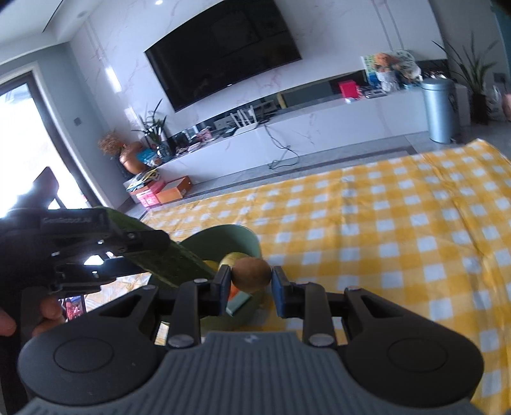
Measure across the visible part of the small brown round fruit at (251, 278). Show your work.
True span ≈ 2.2 cm
Edge pixels: (251, 257), (251, 293)
Span in pixels = 293 − 257 = 36 px
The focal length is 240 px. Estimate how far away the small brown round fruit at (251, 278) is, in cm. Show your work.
Depth = focal length × true span ÷ span in pixels = 240 × 2.2 ÷ 36 = 14.7 cm
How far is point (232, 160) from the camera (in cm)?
196.2
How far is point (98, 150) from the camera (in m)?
2.389
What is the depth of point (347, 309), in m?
0.080
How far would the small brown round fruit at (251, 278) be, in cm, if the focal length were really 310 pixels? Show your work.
Depth = focal length × true span ÷ span in pixels = 310 × 2.2 ÷ 36 = 18.9 cm
